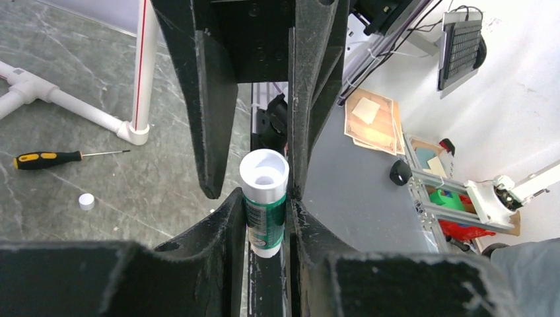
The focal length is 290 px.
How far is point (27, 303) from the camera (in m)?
0.030
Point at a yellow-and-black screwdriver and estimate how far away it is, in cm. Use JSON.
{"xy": [32, 161], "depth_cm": 42.6}
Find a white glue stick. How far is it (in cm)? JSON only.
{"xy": [263, 168], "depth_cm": 11.4}
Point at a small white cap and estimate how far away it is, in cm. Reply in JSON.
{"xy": [86, 199], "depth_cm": 43.4}
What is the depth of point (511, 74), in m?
1.189
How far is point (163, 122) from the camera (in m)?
0.596
